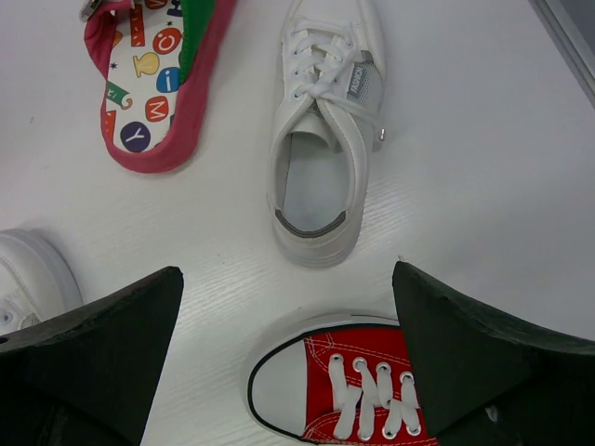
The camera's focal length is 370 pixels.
Which border of the image, right or left, is farther from the patterned flip-flop at (153, 48)? -> right
Would sliding the patterned flip-flop at (153, 48) a little leftward in the image bring it nearer to the red canvas sneaker at (329, 380)? -> no
